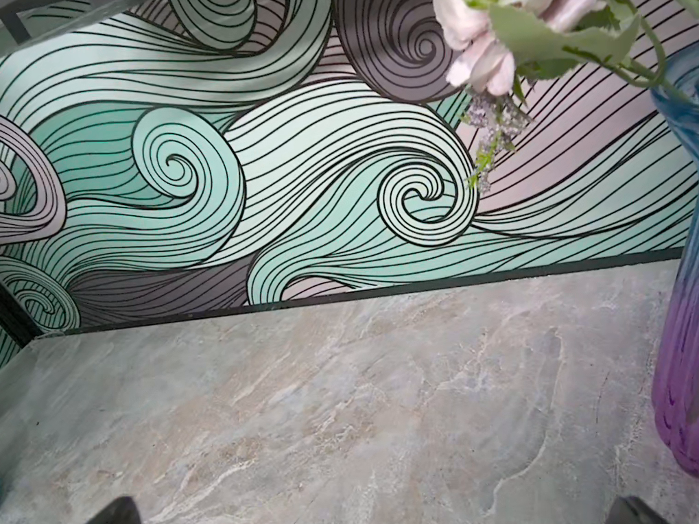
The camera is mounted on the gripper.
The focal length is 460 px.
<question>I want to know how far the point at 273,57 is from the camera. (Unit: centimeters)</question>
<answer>47.5</answer>
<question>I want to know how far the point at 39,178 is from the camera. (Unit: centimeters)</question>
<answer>65.1</answer>
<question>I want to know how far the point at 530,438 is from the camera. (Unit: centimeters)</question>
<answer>34.0</answer>
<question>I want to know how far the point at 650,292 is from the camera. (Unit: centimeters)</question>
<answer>41.2</answer>
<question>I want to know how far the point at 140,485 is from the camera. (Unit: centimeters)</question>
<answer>44.0</answer>
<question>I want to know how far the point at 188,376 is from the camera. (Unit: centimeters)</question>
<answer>55.2</answer>
